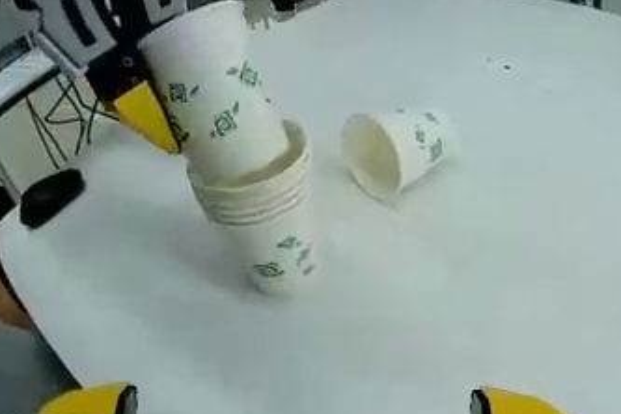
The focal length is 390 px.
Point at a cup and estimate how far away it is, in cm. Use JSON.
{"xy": [392, 148], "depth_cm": 29.8}
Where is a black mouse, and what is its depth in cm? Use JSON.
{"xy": [56, 191], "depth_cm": 41.7}
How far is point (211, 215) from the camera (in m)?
0.224
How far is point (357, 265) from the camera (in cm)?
28.1
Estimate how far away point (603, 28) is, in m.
0.605
